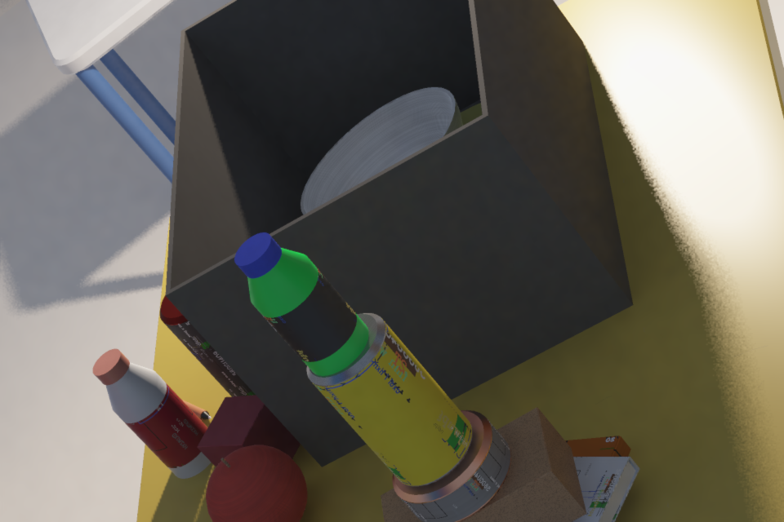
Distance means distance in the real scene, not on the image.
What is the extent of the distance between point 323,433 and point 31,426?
6.008ft

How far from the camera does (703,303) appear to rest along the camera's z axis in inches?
75.47

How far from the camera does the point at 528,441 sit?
178.5 centimetres

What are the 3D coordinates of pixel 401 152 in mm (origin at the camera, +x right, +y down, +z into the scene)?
(9, -99, 2259)

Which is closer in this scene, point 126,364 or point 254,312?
point 254,312

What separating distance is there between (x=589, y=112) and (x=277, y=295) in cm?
58.6

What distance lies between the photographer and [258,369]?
1992mm

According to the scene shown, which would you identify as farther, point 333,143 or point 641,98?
point 333,143

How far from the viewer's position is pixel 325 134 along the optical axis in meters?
2.332

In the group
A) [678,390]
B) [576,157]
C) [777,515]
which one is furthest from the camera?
[576,157]

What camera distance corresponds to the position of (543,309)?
77.39 inches

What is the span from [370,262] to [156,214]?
84.23 inches

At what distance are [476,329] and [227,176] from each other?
0.319m

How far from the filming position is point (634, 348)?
1.927m

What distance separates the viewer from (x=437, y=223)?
75.24 inches

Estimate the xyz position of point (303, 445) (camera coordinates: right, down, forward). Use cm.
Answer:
(-7.3, 15.3, 204.2)

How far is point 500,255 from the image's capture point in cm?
193.2
